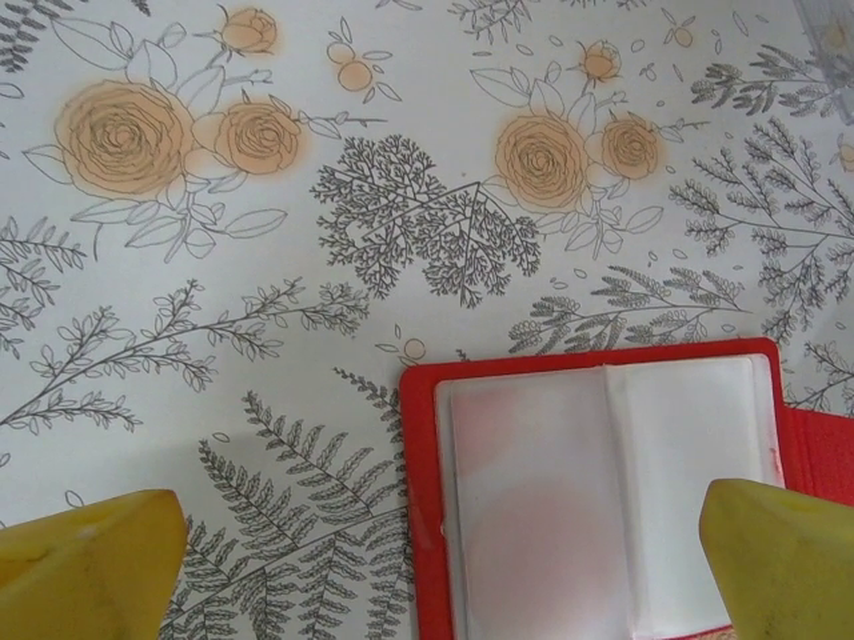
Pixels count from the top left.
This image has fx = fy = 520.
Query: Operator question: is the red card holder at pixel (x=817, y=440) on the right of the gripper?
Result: yes
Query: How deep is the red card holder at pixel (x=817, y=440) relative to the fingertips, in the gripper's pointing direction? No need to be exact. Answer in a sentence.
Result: The fingertips would draw level with the red card holder at pixel (x=817, y=440) after a forward move of 97 mm.
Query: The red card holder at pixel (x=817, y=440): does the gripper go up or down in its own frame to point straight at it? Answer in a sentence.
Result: To aim directly at the red card holder at pixel (x=817, y=440), the end effector must shift, in its own frame, down.
